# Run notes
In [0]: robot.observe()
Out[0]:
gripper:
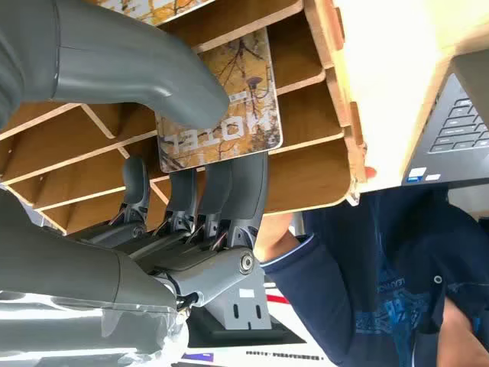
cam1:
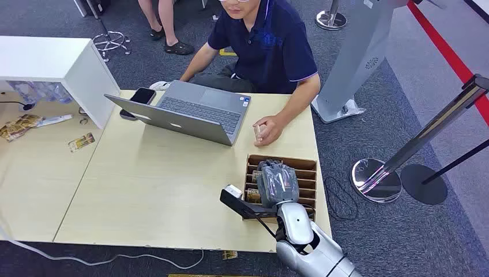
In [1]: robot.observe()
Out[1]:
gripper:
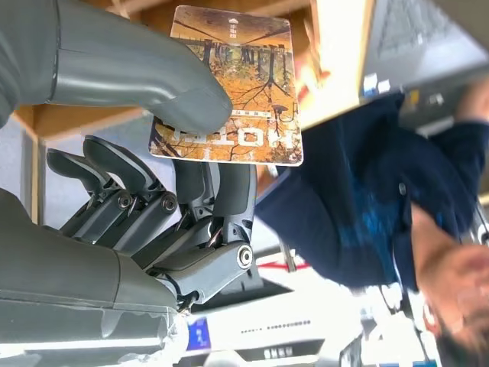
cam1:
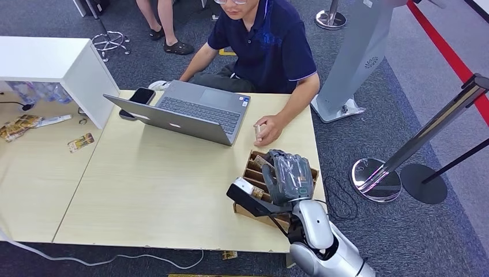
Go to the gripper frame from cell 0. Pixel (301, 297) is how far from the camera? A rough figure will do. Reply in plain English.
Pixel (301, 297) sits 57 cm from the camera.
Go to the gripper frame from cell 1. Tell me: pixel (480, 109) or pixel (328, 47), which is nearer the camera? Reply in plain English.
Depth-wise, of pixel (480, 109) and pixel (328, 47), the nearer is pixel (328, 47).
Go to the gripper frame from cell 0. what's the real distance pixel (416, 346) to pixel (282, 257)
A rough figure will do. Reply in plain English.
The distance of pixel (416, 346) from pixel (282, 257) is about 27 cm.
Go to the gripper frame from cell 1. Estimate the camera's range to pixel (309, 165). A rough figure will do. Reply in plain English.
In camera coordinates, pixel (309, 165) has a depth of 66 cm.
